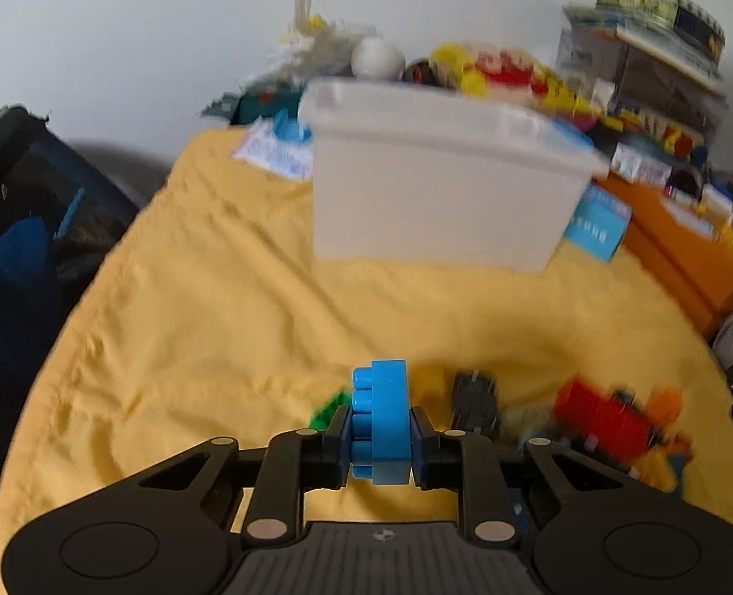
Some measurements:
Q: What depth does the camera see the spot at pixel (134, 160) at, in centimetres?
A: 76.2
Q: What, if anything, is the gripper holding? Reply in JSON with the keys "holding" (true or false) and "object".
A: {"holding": true, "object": "blue toy building brick"}
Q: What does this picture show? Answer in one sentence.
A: A black gripper holds a blue toy brick above a yellow cloth, with a white bin and assorted small items around it.
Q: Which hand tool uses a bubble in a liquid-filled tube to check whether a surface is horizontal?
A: A spirit level uses a bubble in a liquid-filled tube to do this.
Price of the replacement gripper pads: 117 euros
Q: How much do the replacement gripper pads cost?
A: The replacement gripper pads cost 117 euros.
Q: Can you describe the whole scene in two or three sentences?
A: A surface covered with a yellow cloth stands near a pale wall, with a white plastic bin towards the back and a clutter of colourful items behind and beside it. In the foreground, a black two-fingered gripper pinches a blue toy brick. Small objects, including green, black, red and orange ones, lie on the cloth nearby.
Q: Tell me the distance between the camera and the spot at pixel (379, 3). (Unit: centimetres)
A: 59.7
